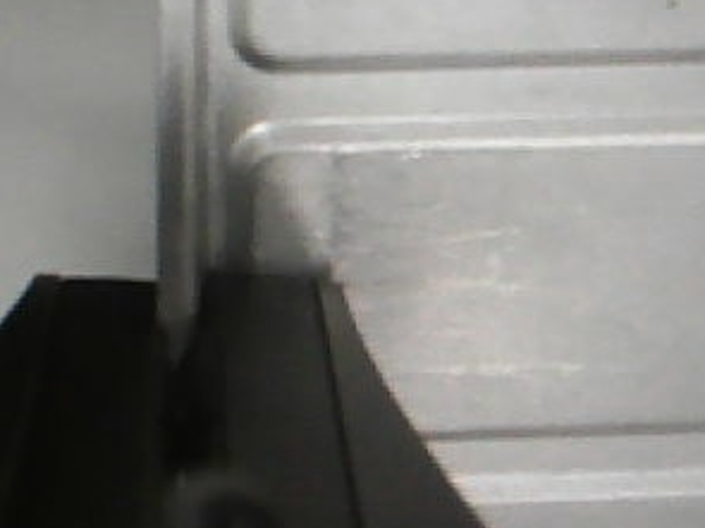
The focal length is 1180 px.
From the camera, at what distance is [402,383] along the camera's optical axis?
0.462ft

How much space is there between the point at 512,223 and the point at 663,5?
2.8 centimetres

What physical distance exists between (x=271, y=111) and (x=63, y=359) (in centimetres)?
3.8

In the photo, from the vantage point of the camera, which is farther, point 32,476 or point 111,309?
point 111,309

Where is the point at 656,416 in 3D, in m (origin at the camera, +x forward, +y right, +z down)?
(0.150, 0.035, 0.017)

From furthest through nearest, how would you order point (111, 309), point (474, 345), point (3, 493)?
point (474, 345) → point (111, 309) → point (3, 493)

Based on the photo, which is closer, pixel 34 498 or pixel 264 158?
pixel 34 498

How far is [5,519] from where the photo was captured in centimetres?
7.5

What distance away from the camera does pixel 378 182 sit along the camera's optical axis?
129 millimetres

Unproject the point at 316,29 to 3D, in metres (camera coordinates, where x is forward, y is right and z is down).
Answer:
(0.122, -0.003, -0.024)

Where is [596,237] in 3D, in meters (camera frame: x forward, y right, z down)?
(0.139, 0.027, -0.003)

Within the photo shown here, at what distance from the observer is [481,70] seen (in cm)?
12.9

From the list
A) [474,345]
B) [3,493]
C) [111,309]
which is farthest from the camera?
[474,345]

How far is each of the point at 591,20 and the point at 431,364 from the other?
0.138ft

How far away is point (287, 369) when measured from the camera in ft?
0.330

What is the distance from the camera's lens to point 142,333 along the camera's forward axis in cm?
10.4

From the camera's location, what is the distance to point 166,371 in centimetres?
10.4

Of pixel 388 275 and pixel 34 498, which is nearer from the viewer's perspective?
pixel 34 498

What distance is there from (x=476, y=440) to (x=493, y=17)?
0.050m

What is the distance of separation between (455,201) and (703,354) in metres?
0.037

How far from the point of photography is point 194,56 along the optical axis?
0.381ft

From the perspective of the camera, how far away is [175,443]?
10.0 centimetres
